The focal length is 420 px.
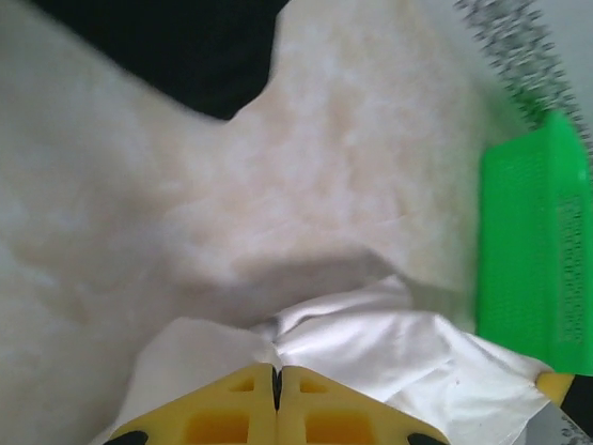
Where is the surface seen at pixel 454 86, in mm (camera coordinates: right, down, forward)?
(209, -180, 571)

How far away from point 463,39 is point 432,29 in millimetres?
49

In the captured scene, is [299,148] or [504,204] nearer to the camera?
[299,148]

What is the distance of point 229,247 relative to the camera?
0.277 m

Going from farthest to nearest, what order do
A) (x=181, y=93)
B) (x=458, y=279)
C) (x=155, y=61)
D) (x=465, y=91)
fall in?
(x=465, y=91) → (x=458, y=279) → (x=181, y=93) → (x=155, y=61)

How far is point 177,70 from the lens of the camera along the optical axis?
21.7 centimetres

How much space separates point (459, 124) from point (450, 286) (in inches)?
8.56

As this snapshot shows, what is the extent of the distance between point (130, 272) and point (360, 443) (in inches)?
7.29

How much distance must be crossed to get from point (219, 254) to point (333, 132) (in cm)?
16.3

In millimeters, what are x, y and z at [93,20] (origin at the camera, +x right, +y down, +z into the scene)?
(-90, -89, 182)

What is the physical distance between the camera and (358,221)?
0.388 metres

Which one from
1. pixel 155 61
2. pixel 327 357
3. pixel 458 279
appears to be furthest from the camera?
pixel 458 279

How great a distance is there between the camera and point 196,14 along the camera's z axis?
214 millimetres

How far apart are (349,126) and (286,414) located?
0.345 meters

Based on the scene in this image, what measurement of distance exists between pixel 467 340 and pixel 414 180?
188mm

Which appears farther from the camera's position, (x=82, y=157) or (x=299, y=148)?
(x=299, y=148)

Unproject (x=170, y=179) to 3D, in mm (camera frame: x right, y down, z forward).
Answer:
(-75, -26, 248)

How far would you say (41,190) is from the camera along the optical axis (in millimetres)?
195

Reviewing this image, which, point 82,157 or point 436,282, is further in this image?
point 436,282

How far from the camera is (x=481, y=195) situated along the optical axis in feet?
2.034

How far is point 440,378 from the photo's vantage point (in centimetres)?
36.0

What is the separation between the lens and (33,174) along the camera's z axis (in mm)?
193

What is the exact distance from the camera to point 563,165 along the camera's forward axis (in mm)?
704
